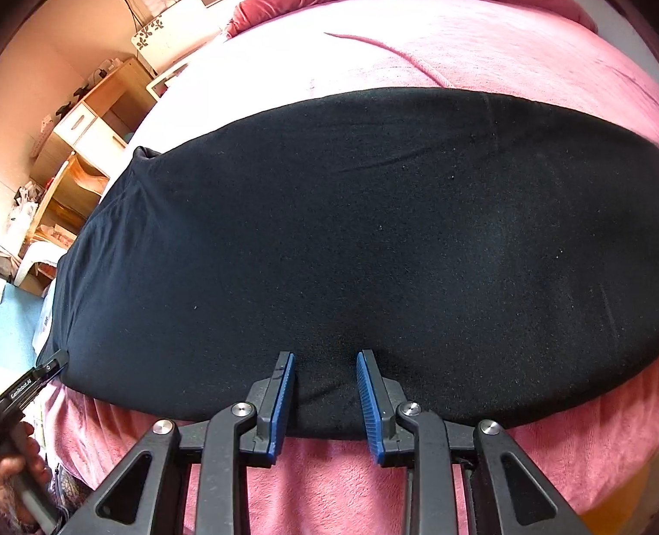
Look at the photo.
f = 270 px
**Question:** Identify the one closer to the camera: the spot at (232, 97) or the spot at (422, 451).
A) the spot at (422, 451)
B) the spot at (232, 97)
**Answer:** A

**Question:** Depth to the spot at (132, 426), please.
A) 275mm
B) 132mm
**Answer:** B

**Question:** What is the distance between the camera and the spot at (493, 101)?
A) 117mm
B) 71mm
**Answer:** A

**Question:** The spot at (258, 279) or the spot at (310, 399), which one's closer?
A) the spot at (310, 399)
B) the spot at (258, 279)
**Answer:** A

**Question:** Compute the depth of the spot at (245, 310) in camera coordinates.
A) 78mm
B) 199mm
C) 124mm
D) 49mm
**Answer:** C

